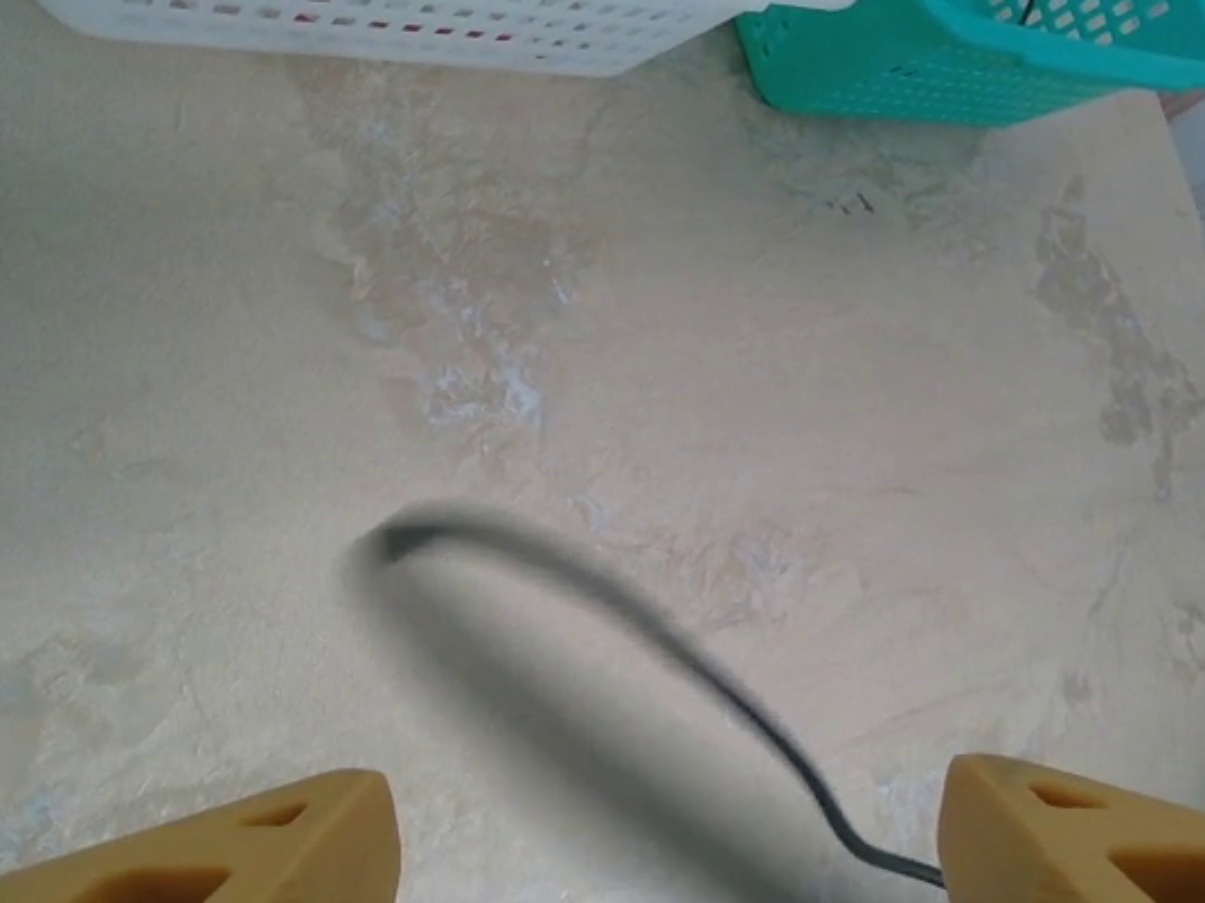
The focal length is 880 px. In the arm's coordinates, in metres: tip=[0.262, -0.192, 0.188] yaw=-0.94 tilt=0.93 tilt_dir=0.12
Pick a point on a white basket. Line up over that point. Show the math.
White basket: at (393, 12)
Spot straight below the gripper: (297, 776)
Error right in the picture ~ -0.014 m, after correcting for the viewing angle (in raw pixels, the point is right of the landing spot)
Error up in the picture ~ 0.205 m
Picture right, in the arm's axes = (cos(yaw), sin(yaw)) = (cos(-0.94), sin(-0.94)) = (0.590, -0.808)
Picture up, in the arm's axes = (-sin(yaw), cos(yaw)) = (0.808, 0.590)
Move = error right * picture right + error up * picture up = -0.014 * (0.590, -0.808) + 0.205 * (0.808, 0.590) = (0.157, 0.132) m
New position = tip + move = (0.262, -0.192) + (0.157, 0.132) = (0.419, -0.060) m
Distance to move = sqrt(0.157**2 + 0.132**2) = 0.205 m
Lined up to begin with (within 0.02 m)? 0.205 >= 0.02, so no
